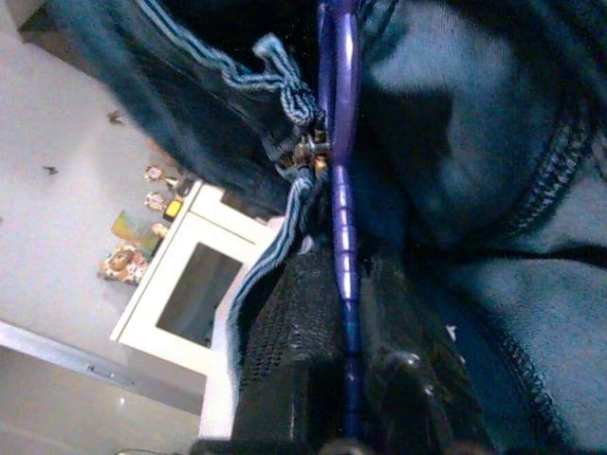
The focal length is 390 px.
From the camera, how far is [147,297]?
981mm

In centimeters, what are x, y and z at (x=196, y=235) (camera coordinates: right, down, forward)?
(-28.8, 2.0, 100.3)

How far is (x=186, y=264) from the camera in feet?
3.256

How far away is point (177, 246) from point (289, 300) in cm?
98.8

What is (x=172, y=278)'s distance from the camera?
38.68 inches

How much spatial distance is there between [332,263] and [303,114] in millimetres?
39

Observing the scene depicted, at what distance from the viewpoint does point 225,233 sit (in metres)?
1.015

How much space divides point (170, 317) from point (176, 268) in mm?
124

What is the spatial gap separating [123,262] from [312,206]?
1.160 meters

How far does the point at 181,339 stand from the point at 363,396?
39.61 inches

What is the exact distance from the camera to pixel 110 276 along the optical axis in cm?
111.4

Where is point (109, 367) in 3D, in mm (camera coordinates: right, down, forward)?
(-579, 408, 1118)

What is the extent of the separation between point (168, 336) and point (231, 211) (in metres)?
0.356

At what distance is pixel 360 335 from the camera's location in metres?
0.065

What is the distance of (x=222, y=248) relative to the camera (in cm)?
101.2

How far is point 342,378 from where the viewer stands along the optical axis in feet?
0.208

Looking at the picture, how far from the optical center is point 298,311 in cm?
6.5

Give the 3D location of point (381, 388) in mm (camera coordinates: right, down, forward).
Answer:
(11, 24, 58)
